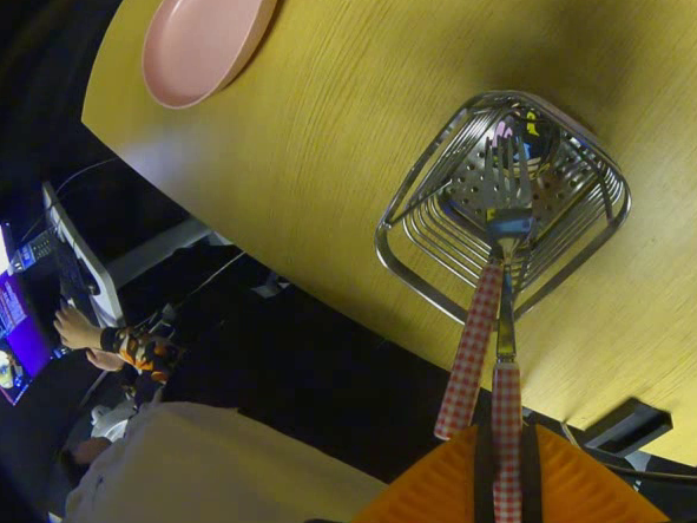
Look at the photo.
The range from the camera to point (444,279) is 27.3 cm.
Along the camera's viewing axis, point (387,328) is 33.2 cm out.
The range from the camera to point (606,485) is 6.8 cm.
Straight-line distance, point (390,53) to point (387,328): 24.7 cm.
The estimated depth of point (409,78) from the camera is 21.8 cm.
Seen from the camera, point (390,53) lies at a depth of 21.7 cm.
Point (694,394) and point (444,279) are 23.7 cm apart.
